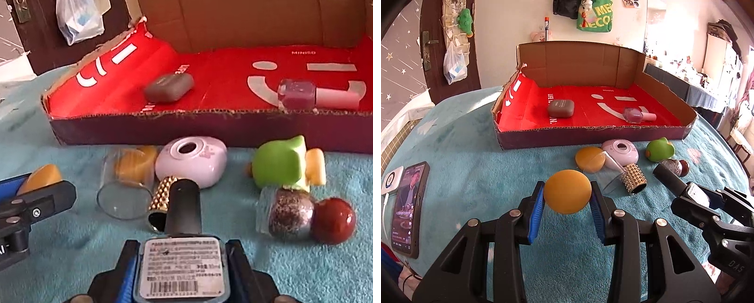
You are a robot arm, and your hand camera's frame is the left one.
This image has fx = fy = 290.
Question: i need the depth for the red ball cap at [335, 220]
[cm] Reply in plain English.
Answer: Seen from the camera, the red ball cap at [335, 220] lies at a depth of 13.6 centimetres.

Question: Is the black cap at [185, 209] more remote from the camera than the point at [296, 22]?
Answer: no

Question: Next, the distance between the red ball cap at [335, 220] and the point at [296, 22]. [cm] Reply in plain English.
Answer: Measured in 3D, the distance from the red ball cap at [335, 220] to the point at [296, 22] is 33.9 centimetres.

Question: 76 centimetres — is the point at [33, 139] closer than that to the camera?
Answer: yes

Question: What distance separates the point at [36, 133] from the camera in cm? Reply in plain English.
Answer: The distance from the camera to the point at [36, 133] is 35.9 centimetres.

